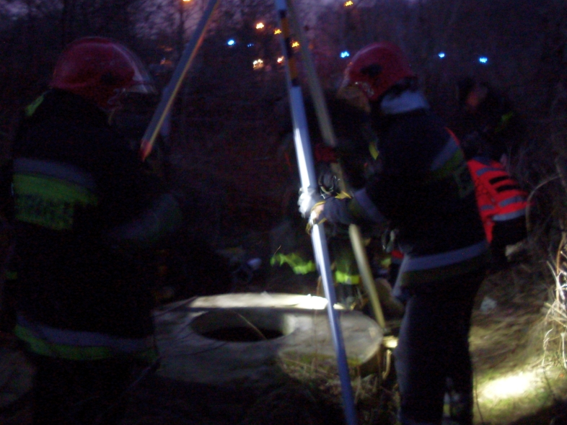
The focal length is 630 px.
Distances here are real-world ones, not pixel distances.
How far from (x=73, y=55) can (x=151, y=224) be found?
2.30 feet

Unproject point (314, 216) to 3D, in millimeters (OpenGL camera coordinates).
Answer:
(145, -19, -2978)

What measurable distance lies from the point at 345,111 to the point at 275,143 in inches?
174

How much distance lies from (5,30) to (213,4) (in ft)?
15.3

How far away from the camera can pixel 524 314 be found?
505 centimetres

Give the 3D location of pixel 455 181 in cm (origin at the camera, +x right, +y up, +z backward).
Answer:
(76, 14, -277)

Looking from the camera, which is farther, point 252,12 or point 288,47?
point 252,12

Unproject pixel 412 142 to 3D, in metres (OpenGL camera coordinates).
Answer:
(0.55, 0.29, -2.65)

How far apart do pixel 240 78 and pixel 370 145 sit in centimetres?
675

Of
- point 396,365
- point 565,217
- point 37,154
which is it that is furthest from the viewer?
point 565,217

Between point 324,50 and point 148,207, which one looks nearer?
point 148,207

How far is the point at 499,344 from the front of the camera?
459cm

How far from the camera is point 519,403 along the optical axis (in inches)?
140

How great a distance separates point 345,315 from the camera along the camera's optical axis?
425 cm

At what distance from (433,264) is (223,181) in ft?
20.6

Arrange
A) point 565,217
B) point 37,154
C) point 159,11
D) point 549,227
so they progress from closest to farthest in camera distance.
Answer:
point 37,154, point 565,217, point 549,227, point 159,11

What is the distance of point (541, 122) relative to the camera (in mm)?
5046

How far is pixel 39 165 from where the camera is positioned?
2073mm

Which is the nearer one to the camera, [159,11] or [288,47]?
[288,47]

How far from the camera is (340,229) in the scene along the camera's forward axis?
3801mm

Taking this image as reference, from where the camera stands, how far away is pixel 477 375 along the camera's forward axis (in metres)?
4.08

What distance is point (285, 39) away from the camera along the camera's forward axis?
10.1ft

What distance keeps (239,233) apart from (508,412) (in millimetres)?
5404
